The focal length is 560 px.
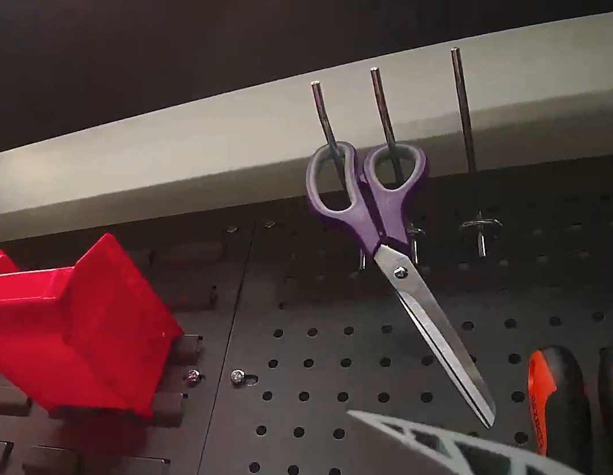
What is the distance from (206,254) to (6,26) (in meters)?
0.380

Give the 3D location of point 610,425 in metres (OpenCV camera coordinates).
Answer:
(0.154, 0.091, 0.285)

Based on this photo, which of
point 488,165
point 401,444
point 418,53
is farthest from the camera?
point 418,53

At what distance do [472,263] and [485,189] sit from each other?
0.075 meters

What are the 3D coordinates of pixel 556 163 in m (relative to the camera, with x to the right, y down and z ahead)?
(0.192, -0.057, 0.456)

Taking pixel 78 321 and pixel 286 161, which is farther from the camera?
pixel 286 161

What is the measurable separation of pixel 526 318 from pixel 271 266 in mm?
188

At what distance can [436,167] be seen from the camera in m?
0.655

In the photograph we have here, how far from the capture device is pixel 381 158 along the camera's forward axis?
1.234 ft

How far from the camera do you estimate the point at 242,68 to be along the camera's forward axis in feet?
2.033

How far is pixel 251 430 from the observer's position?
35.9cm

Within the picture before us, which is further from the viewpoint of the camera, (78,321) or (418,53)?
(418,53)

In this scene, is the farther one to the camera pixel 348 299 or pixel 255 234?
pixel 255 234

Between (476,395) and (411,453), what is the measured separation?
0.593 ft

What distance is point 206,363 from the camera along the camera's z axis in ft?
1.332

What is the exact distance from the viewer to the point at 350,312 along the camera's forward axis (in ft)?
1.334

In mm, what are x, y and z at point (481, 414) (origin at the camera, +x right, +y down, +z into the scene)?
(79, 77, 257)

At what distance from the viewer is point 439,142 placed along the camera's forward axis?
686mm

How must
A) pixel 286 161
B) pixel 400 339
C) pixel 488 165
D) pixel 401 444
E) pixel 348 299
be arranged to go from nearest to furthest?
pixel 401 444 → pixel 400 339 → pixel 348 299 → pixel 488 165 → pixel 286 161

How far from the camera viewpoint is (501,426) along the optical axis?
0.324 m

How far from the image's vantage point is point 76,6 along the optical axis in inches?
22.33

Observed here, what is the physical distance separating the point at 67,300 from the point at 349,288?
208mm

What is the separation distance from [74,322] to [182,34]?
15.43 inches
